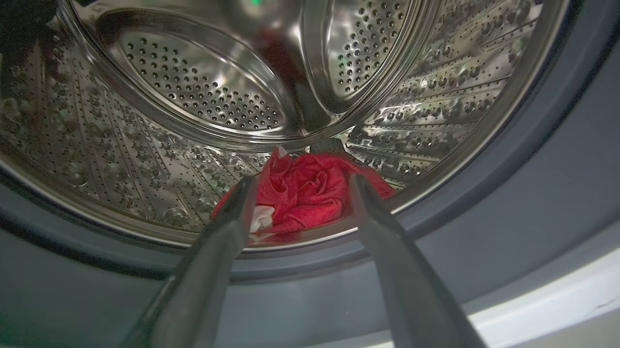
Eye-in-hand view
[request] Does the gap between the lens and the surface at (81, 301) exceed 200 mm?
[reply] no
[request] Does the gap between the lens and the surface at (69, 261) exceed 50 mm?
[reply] yes
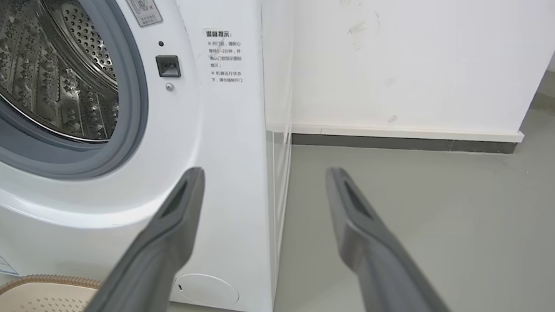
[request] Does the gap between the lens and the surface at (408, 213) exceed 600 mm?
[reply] yes
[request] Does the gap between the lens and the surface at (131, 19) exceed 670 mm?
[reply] no
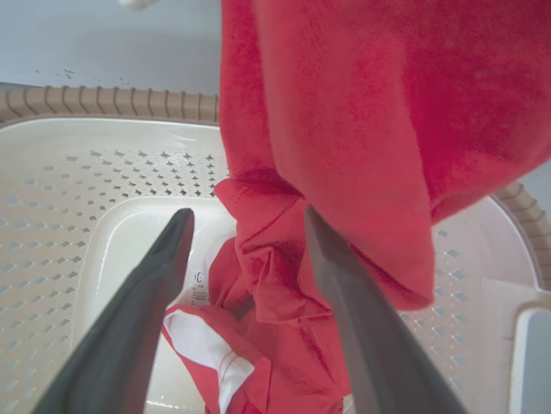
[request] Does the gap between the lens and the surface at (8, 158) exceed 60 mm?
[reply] yes
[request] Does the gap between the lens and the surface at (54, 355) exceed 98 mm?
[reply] yes
